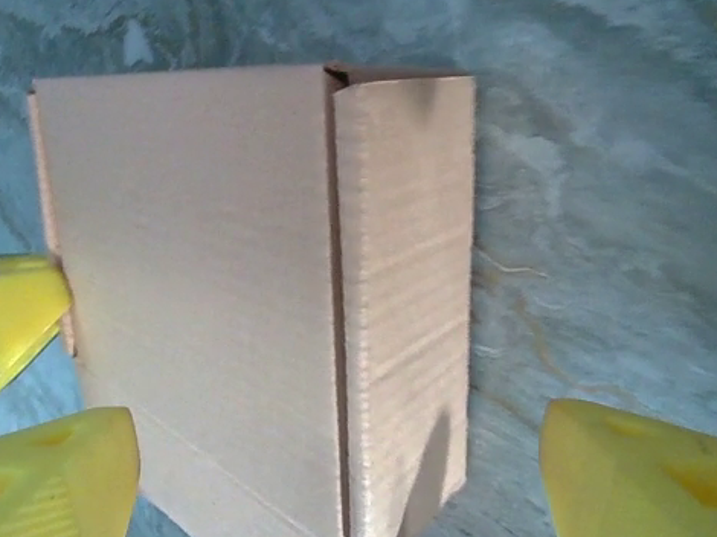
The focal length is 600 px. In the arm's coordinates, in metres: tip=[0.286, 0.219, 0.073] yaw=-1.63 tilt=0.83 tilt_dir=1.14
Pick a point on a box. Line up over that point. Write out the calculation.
Box: at (261, 228)
Spot straight below the gripper: (523, 329)
Gap right in the image: about -0.036 m
Gap up in the image: about 0.026 m
Image right, in the arm's axes = (cos(yaw), sin(yaw)) = (cos(-1.63), sin(-1.63)) = (-0.059, -0.998)
Image up, in the arm's axes = (-sin(yaw), cos(yaw)) = (0.998, -0.059)
Move = gap right * image right + gap up * image up = -0.036 * (-0.059, -0.998) + 0.026 * (0.998, -0.059) = (0.028, 0.034) m
Goal = tip + move = (0.286, 0.219) + (0.028, 0.034) = (0.314, 0.253) m
Length of the move = sqrt(0.028^2 + 0.034^2) = 0.044 m
Lined up already (within 0.02 m)? 0.044 >= 0.02, so no
